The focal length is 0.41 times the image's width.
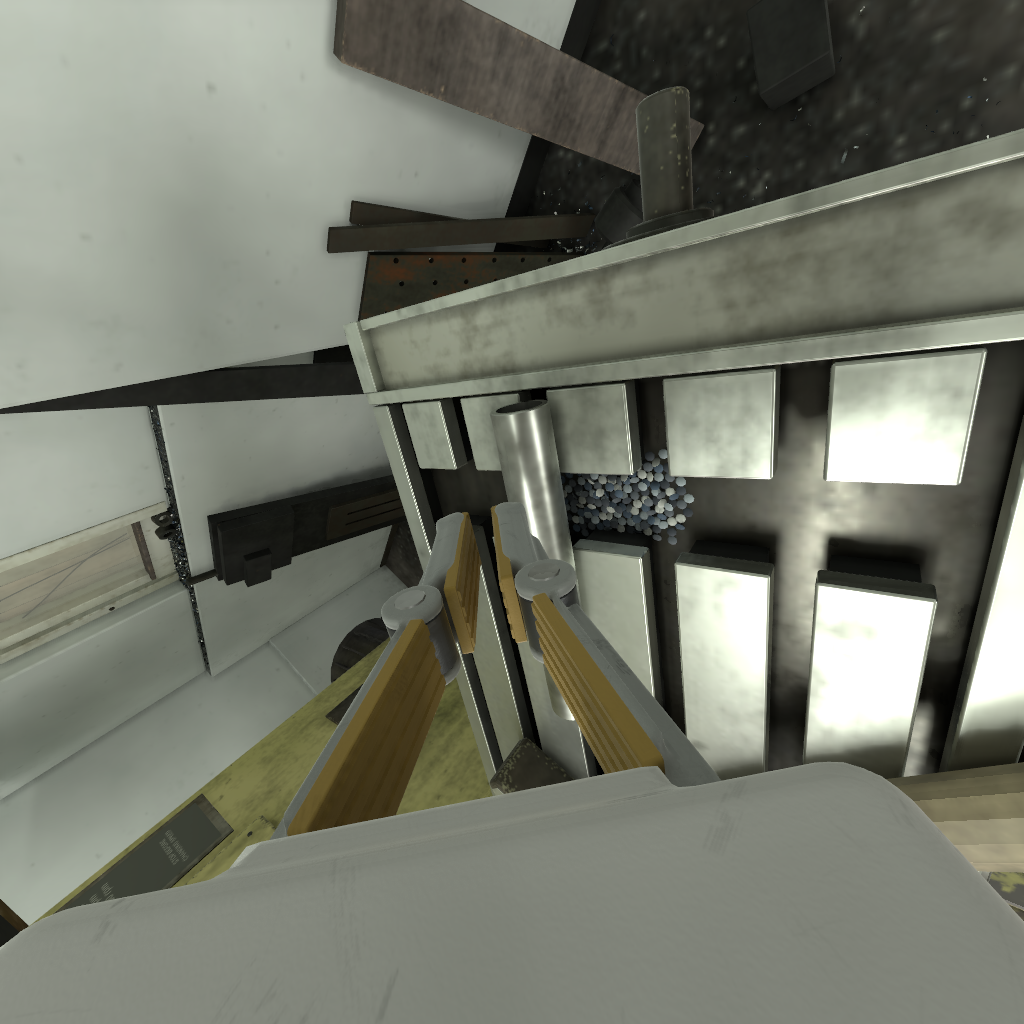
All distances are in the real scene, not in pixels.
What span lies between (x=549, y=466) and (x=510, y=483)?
0.069ft

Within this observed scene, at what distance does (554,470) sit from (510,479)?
22 millimetres

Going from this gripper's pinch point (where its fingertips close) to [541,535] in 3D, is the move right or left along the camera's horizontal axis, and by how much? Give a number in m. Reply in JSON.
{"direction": "right", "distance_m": 0.025}

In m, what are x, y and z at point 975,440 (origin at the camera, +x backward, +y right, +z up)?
(-0.157, 0.161, 0.025)

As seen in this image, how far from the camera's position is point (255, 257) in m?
0.747

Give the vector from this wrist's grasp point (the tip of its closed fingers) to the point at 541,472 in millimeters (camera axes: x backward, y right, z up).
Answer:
(-44, 24, 35)

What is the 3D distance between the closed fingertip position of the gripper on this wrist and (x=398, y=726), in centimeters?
8.1

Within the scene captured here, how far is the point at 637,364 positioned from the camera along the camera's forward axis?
0.618 feet

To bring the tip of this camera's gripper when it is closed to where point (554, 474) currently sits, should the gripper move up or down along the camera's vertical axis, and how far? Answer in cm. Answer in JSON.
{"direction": "up", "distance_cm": 3.4}

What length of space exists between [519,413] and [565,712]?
183 mm

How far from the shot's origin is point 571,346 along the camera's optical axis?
0.690ft

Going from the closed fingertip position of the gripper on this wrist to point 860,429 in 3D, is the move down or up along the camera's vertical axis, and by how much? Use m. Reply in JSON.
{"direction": "up", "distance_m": 0.044}

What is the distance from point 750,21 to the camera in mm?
732

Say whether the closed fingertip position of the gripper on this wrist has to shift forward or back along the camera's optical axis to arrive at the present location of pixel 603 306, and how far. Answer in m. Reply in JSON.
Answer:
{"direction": "forward", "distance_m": 0.023}

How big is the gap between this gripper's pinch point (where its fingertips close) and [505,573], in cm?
4.2

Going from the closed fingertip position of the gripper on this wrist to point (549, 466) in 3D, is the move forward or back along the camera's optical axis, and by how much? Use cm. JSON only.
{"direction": "forward", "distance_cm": 4.6}

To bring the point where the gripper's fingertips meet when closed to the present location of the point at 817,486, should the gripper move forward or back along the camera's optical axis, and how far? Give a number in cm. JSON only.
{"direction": "forward", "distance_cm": 2.0}

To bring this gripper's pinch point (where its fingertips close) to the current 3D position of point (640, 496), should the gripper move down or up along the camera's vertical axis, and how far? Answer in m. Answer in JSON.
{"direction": "up", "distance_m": 0.024}

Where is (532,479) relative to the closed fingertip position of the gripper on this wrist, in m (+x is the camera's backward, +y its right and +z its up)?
(-0.045, 0.020, 0.031)

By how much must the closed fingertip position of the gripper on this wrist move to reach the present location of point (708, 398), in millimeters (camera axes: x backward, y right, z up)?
(-6, 87, 60)
